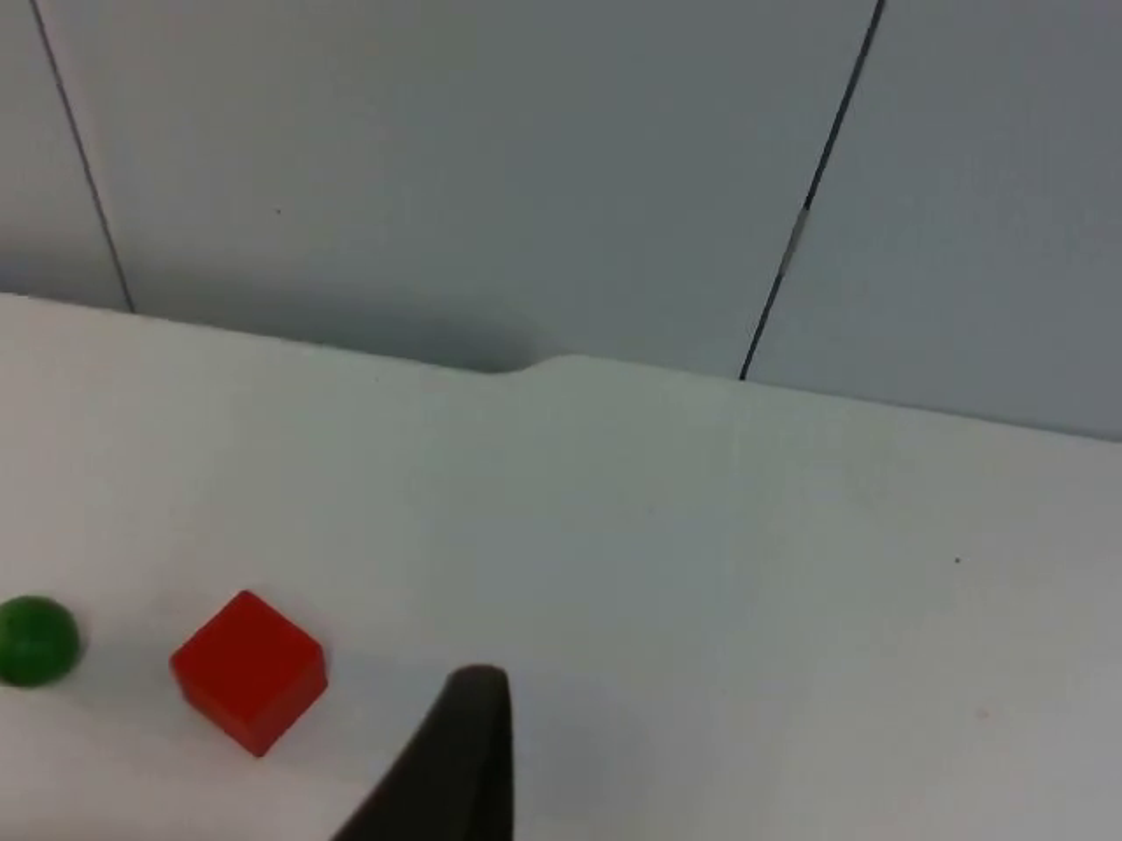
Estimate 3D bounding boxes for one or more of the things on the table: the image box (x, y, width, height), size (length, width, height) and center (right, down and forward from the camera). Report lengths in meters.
red cube: [170, 590, 158, 167], [0.054, 0.050, 0.047], [-0.143, 0.123, 0.496] m

